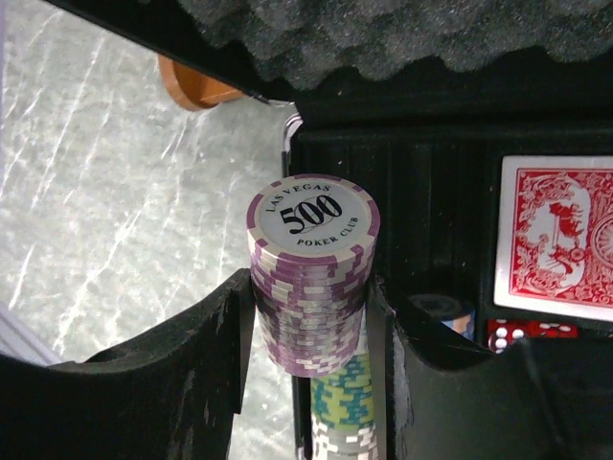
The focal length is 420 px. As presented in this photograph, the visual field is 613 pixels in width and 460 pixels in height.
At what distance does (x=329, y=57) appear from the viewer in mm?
162

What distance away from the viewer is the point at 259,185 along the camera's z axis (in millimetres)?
266

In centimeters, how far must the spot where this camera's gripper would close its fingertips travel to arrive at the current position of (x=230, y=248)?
14.9

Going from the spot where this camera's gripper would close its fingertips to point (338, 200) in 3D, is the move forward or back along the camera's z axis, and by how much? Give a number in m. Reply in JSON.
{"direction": "back", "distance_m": 0.021}

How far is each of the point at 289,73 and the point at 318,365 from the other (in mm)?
122

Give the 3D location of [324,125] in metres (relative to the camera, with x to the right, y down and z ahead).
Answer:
(0.008, -0.049, 0.193)

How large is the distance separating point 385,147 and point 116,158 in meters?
0.235

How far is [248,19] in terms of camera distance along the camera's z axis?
0.473 ft

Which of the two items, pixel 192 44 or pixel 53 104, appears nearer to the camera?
pixel 192 44

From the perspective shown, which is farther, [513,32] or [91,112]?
[91,112]

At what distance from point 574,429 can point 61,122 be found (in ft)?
1.360

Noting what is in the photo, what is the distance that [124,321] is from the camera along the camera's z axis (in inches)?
14.38

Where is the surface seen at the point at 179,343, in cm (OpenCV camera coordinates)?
(-2.5, 2.2, 8.3)

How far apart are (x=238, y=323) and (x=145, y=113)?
23.8cm

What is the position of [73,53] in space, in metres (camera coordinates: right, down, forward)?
(-0.184, -0.140, 0.336)

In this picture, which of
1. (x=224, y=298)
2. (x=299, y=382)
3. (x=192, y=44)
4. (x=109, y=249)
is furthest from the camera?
(x=109, y=249)

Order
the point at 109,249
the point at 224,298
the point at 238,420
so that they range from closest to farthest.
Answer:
the point at 224,298 → the point at 238,420 → the point at 109,249

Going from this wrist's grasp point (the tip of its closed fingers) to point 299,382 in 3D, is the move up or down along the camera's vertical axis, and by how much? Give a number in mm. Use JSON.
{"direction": "down", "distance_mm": 67}

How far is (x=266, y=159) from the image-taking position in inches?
10.20

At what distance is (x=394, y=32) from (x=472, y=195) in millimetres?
83

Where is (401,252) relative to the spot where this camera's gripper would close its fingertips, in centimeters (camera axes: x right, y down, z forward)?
(4.5, -0.7, 5.5)

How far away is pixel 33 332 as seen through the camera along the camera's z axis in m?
0.452

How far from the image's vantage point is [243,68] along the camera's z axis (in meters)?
0.171

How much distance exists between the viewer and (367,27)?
137 millimetres

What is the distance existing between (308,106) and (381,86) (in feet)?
0.119

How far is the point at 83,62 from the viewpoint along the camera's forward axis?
0.332m

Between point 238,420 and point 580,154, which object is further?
point 238,420
